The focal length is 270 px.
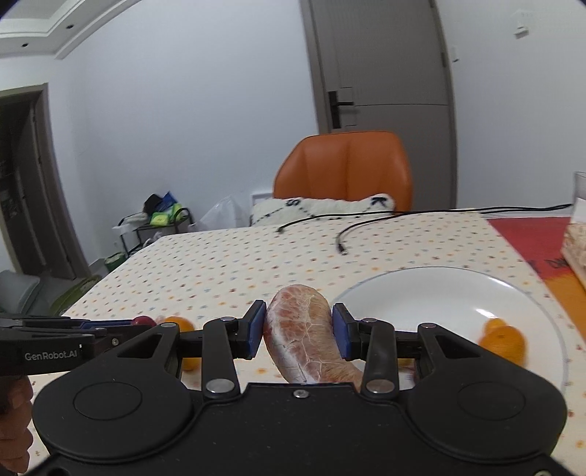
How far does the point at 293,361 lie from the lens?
105 mm

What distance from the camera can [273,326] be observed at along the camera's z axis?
11.9cm

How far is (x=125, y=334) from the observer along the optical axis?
15.4 centimetres

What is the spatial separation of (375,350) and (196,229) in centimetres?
175.5

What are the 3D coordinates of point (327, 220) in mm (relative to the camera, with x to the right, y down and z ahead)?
(50, -43, 538)

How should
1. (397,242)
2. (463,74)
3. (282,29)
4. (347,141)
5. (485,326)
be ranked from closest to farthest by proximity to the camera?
(485,326), (397,242), (347,141), (463,74), (282,29)

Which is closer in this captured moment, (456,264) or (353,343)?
(353,343)

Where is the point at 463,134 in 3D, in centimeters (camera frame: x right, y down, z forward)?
(95.7, -63.8, 132.4)

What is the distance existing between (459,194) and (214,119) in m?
1.666

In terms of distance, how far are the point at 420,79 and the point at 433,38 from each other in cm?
32.0

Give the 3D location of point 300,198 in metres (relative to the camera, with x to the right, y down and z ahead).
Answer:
(-0.004, -0.139, 0.861)

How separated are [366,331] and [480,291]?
0.193m

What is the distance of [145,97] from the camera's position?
1581 millimetres

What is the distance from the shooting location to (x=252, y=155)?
1693mm

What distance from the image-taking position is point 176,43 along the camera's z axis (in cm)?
139.5

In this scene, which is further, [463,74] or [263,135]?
[263,135]

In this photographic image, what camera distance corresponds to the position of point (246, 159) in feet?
5.606

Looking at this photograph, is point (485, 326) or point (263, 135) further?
point (263, 135)

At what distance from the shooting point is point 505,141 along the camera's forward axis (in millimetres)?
892

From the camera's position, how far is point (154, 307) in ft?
1.068

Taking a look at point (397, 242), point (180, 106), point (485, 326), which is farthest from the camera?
point (180, 106)

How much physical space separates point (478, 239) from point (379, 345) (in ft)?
1.295

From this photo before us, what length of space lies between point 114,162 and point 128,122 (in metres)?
0.372
